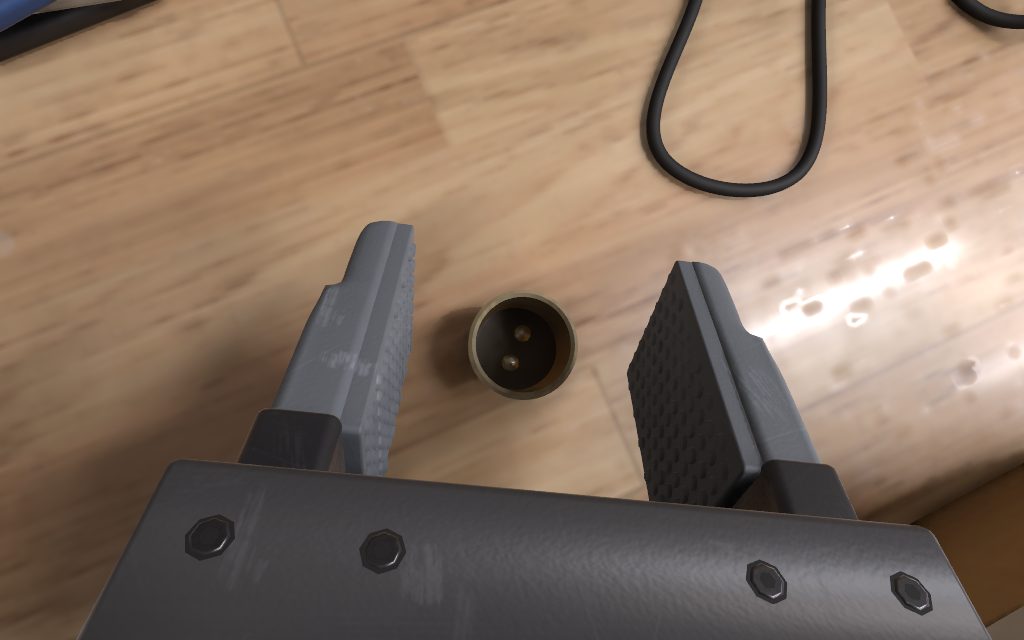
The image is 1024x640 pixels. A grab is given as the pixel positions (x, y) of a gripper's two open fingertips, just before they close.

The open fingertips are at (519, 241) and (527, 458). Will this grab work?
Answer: Yes

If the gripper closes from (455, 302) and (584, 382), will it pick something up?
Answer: Yes

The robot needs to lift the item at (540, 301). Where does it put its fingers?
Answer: [[476, 272], [557, 424]]

